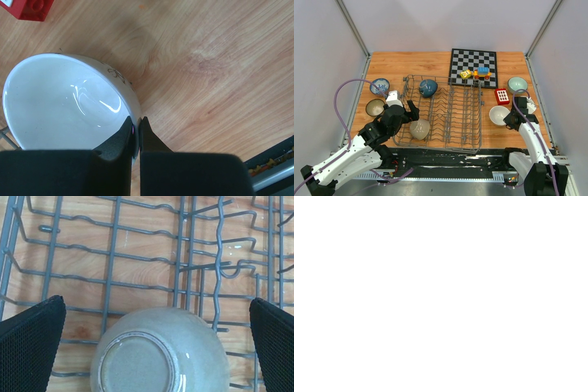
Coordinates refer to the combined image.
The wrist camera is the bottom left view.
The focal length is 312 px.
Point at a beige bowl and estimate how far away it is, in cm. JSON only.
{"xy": [159, 374], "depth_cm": 21.0}
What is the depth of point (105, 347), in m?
0.23
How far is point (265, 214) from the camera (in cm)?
38.1
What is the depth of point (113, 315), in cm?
30.4
